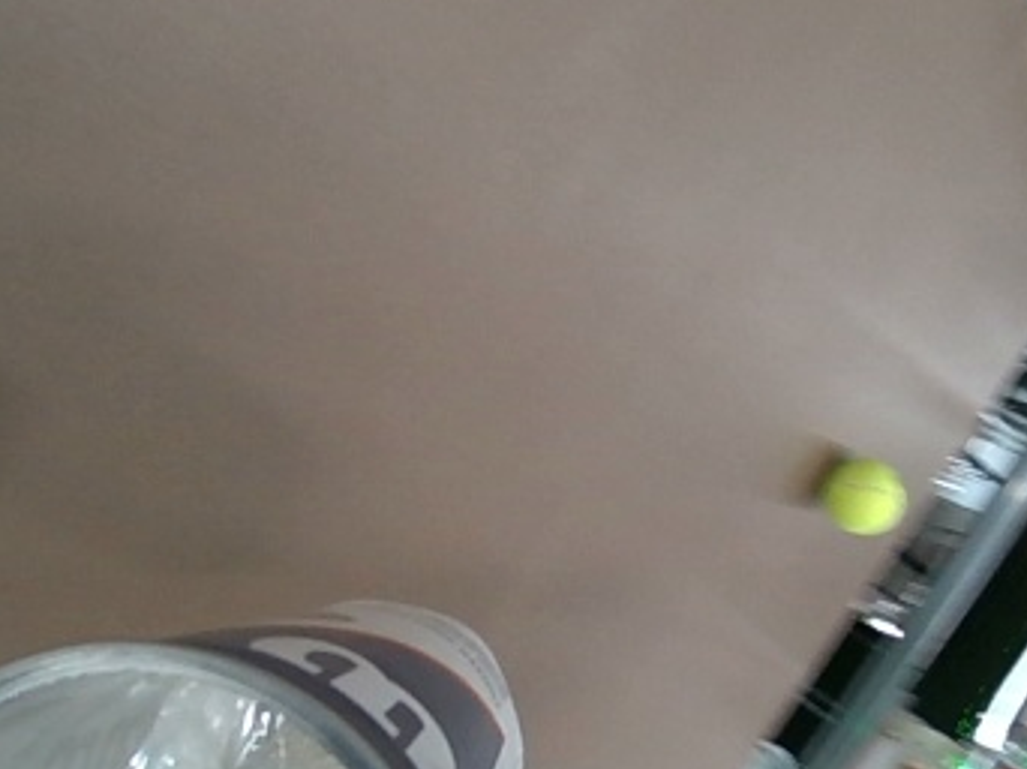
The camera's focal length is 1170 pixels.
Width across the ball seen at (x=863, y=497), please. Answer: ~7.1 cm
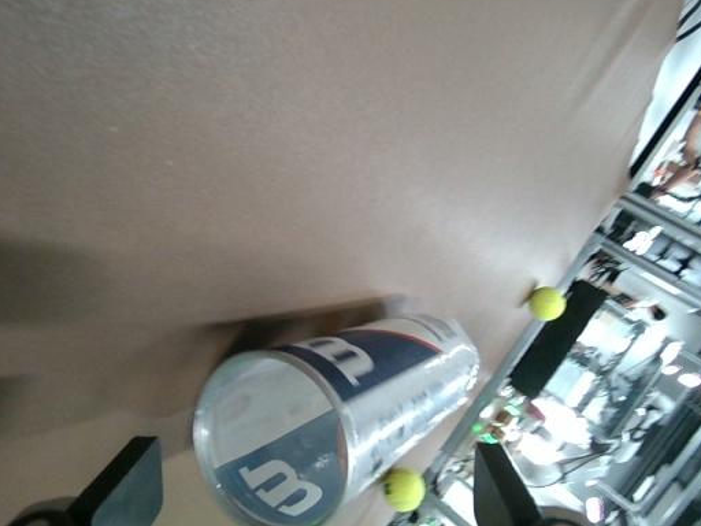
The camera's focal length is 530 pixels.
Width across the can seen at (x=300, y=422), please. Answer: ~7.0 cm
